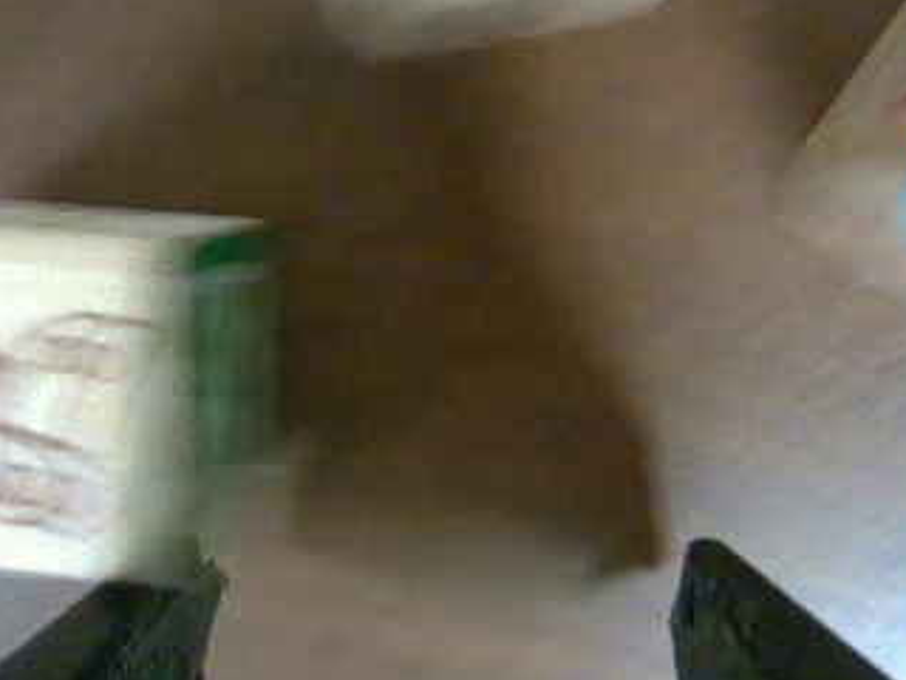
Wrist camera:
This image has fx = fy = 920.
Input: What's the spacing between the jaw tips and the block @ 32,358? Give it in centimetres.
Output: 4.6
